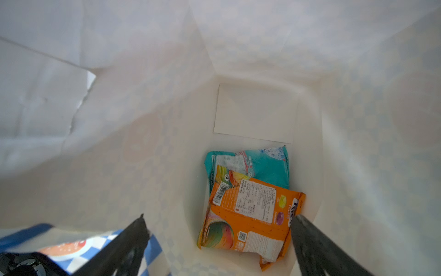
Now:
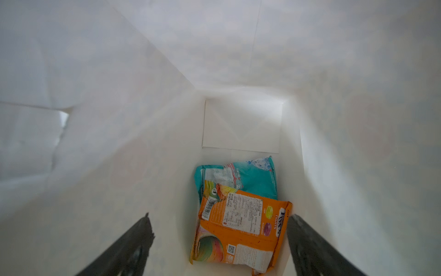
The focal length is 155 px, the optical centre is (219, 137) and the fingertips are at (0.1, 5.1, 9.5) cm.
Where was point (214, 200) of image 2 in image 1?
[227, 186]
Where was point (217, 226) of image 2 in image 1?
[228, 212]
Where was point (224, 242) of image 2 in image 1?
[235, 229]
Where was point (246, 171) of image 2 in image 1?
[258, 159]
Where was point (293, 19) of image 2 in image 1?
out of view
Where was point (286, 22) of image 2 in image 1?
out of view
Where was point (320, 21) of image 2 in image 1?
out of view
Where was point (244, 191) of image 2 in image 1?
[257, 179]
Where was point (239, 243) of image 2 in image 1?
[251, 230]
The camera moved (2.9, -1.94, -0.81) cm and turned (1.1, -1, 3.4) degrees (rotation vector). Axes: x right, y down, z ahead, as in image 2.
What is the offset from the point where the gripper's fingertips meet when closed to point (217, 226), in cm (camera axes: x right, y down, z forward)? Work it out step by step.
Same point in image 1: (228, 212)
Lens distortion: small
Corrected for the turn = (228, 212) rotated by (-1.1, 1, -3.4) degrees = (235, 215)
Disparity in x = 235 - 217 = 18 px
Pixels from centre = 235 - 219 = 16 px
Depth = (focal length * move right - pixels from centre * move ahead) / disparity = (155 * 2.9 - 16 * (-0.81)) / 18 = (449.5 - (-12.96)) / 18 = 462.46 / 18 = 25.7 cm
Right of the camera: about -0.4 cm
Down from the camera: about 13.9 cm
From the fingertips = (right, down, depth) - fingertips = (-0.4, 13.9, 25.7) - (0.1, 5.1, 9.5) = (-0.5, 8.8, 16.2) cm
Is that point where the fingertips would close? no
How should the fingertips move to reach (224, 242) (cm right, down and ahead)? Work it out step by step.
Same point in image 1: (235, 229)
Lens distortion: small
Corrected for the turn = (235, 229) rotated by (-1.1, 1, -3.4) degrees = (244, 232)
Disparity in x = 244 - 224 = 20 px
Pixels from centre = 244 - 219 = 25 px
Depth = (focal length * move right - pixels from centre * move ahead) / disparity = (155 * 2.9 - 25 * (-0.81)) / 20 = (449.5 - (-20.25)) / 20 = 469.75 / 20 = 23.5 cm
Right of the camera: about 0.8 cm
Down from the camera: about 15.0 cm
From the fingertips = (right, down, depth) - fingertips = (0.8, 15.0, 23.5) - (0.1, 5.1, 9.5) = (0.7, 9.9, 14.0) cm
Is that point where the fingertips would close? no
